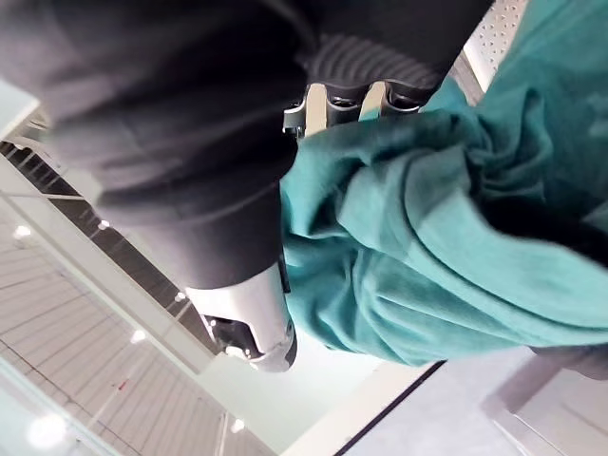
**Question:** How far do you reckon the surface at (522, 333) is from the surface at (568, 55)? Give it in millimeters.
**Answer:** approximately 77 mm

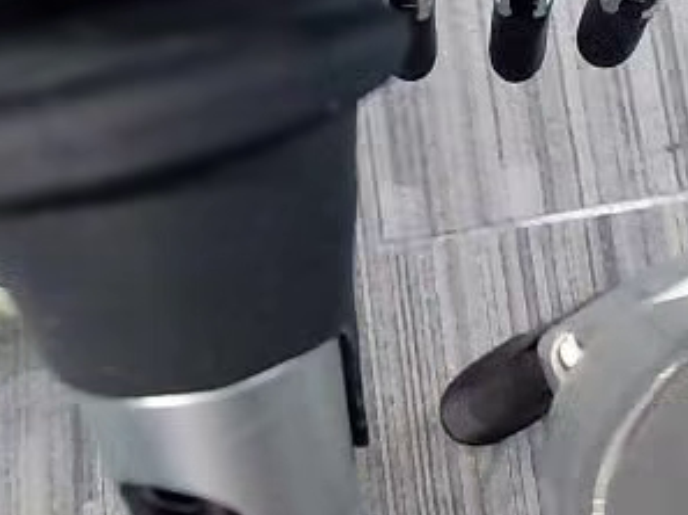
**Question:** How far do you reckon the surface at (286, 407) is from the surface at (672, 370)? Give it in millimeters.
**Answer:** approximately 107 mm

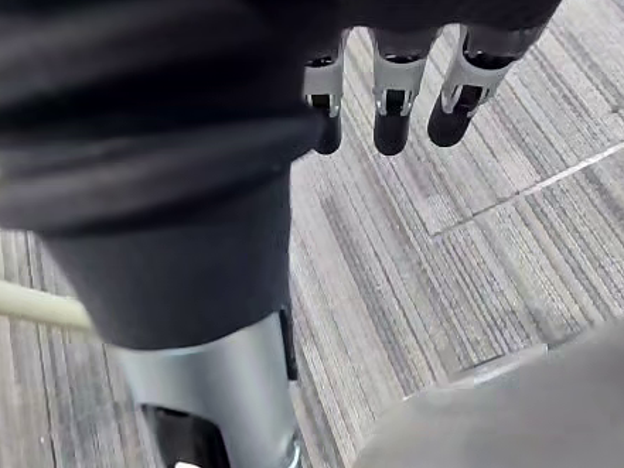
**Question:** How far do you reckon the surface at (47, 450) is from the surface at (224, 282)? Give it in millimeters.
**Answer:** approximately 754 mm

